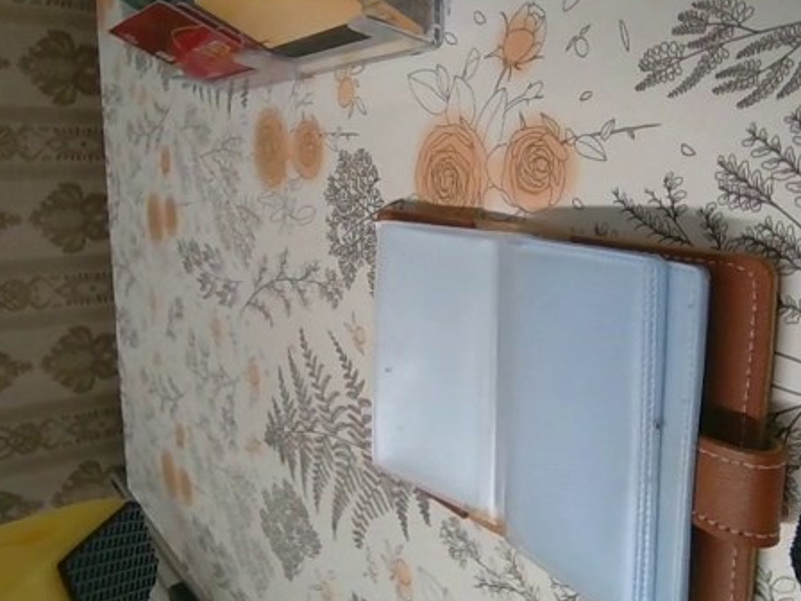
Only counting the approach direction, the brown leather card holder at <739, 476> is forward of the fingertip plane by 47 mm.
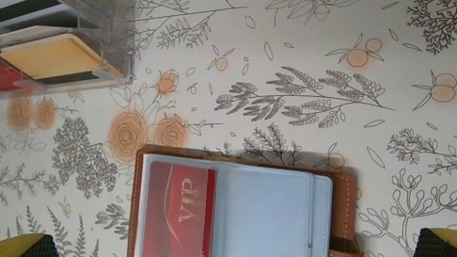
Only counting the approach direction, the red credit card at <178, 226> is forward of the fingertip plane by 121 mm.
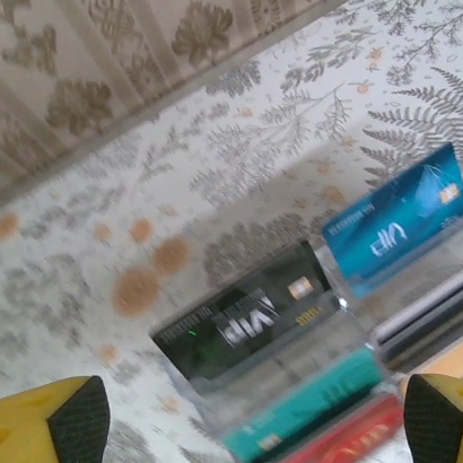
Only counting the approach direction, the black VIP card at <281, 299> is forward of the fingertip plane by 125 mm.
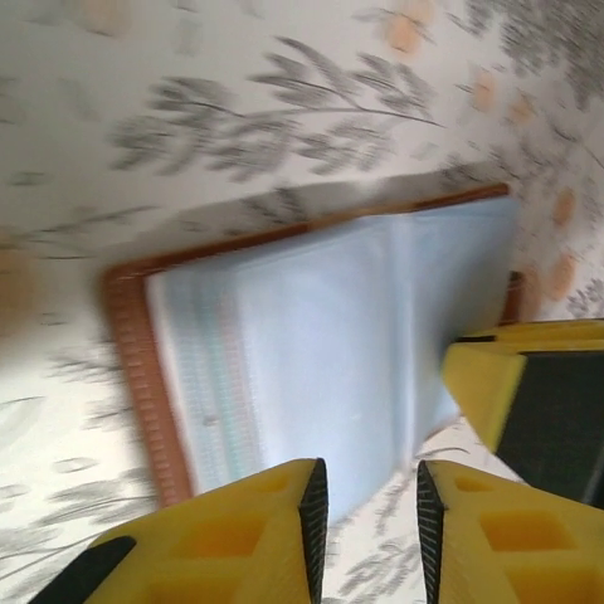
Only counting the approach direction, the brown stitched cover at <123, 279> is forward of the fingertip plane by 36 mm.
